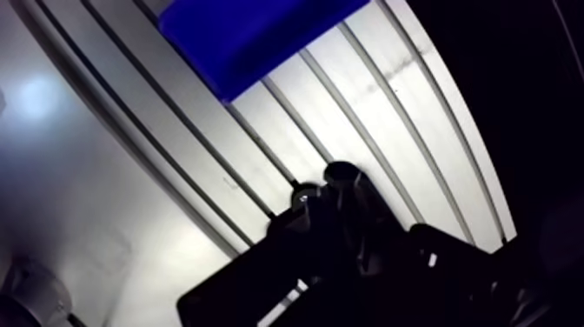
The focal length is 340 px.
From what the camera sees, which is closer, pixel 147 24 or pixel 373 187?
pixel 147 24

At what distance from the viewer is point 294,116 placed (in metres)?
0.367

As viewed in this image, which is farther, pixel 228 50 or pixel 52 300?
pixel 52 300

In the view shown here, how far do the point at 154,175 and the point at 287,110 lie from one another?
0.591 feet

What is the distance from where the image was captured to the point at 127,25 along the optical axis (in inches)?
12.70

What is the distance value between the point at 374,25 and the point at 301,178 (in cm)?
19.3

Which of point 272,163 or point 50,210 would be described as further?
point 50,210

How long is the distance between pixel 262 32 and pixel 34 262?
0.538 m

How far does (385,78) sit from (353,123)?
2.45 inches

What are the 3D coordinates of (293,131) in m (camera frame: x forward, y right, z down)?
(0.370, 0.015, -0.039)

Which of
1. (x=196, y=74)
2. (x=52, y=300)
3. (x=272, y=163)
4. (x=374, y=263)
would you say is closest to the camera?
(x=374, y=263)

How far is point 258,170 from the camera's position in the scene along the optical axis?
1.279ft

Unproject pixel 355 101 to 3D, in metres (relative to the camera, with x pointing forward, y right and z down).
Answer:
(0.351, 0.083, -0.071)

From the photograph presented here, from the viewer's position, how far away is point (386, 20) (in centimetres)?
31.3

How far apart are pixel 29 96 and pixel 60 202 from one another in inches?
6.35

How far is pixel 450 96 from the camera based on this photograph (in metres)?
0.342

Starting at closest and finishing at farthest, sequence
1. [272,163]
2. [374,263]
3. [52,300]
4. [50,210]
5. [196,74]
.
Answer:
[374,263] → [196,74] → [272,163] → [50,210] → [52,300]

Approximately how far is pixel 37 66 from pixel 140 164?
0.195 m

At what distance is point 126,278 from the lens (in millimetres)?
463

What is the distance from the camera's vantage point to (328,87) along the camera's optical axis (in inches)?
13.83

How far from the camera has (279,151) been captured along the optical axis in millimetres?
379

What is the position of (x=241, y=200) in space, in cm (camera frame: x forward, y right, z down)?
(40.8, -4.7, 4.1)

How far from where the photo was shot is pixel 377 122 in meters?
0.360
